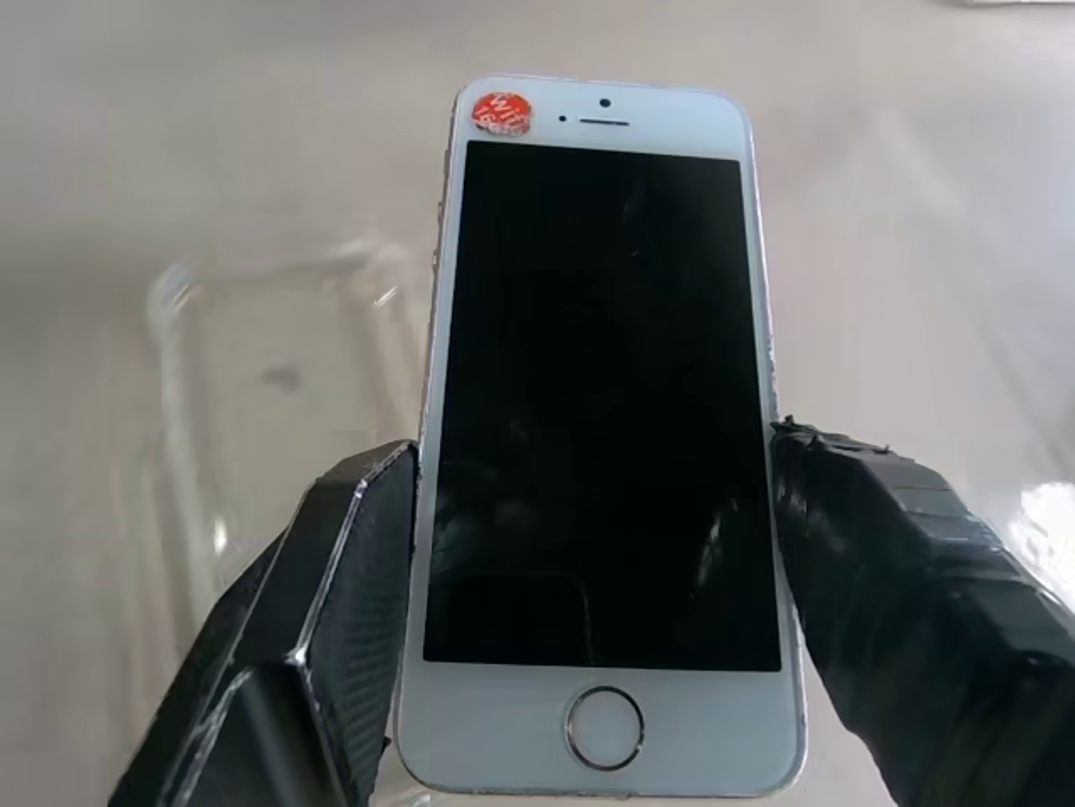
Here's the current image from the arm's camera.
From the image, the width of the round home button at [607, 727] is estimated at 1.0 cm.
